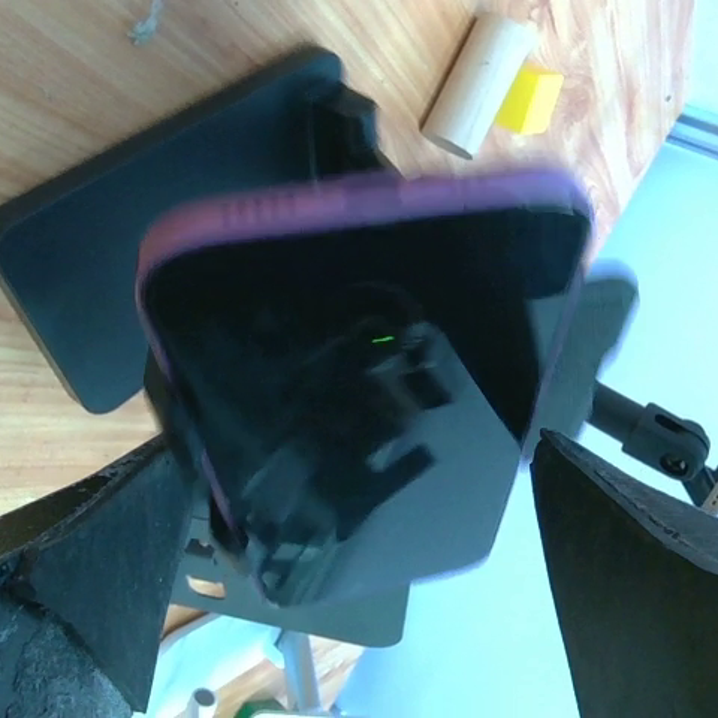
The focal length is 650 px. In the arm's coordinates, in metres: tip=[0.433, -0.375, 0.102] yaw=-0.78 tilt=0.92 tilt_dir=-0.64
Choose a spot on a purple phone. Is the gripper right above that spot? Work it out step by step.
Purple phone: pixel (356, 298)
Where the gripper would land: (364, 440)
Error right in the image ≈ -0.015 m
Error up in the image ≈ 0.057 m
Image right, in the arm's axes = (cos(yaw), sin(yaw)) = (cos(-0.78), sin(-0.78)) = (0.711, -0.703)
Image up, in the arm's axes = (-sin(yaw), cos(yaw)) = (0.703, 0.711)
Move = error right × image right + error up × image up = -0.015 × (0.711, -0.703) + 0.057 × (0.703, 0.711) = (0.029, 0.051) m
Target = tip + move = (0.433, -0.375) + (0.029, 0.051) = (0.462, -0.324) m
Distance to move = √(0.029² + 0.051²) = 0.059 m
Lined up (within 0.02 m)? 0.059 ≥ 0.02, so no
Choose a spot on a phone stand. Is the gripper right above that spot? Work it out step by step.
Phone stand: pixel (281, 130)
Where the gripper would land: (364, 440)
Error right in the image ≈ 0.055 m (measured parallel to the ground, though from here the point appears left of the landing spot)
Error up in the image ≈ 0.032 m
Image right, in the arm's axes = (cos(yaw), sin(yaw)) = (cos(-0.78), sin(-0.78)) = (0.711, -0.703)
Image up, in the arm's axes = (-sin(yaw), cos(yaw)) = (0.703, 0.711)
Move = error right × image right + error up × image up = 0.055 × (0.711, -0.703) + 0.032 × (0.703, 0.711) = (0.062, -0.016) m
Target = tip + move = (0.433, -0.375) + (0.062, -0.016) = (0.495, -0.391) m
Distance to move = √(0.062² + (-0.016)²) = 0.064 m
Lined up (within 0.02 m)? 0.064 ≥ 0.02, so no
